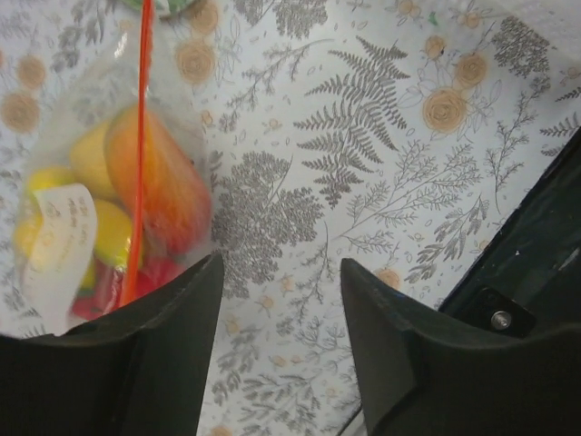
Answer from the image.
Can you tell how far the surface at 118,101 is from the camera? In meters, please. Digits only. 0.341
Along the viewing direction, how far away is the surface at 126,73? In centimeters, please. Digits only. 33.6
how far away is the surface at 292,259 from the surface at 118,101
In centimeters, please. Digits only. 23.0
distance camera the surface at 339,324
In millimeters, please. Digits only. 373
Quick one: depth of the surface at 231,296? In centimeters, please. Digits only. 37.3
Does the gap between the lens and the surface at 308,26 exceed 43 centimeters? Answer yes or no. No.
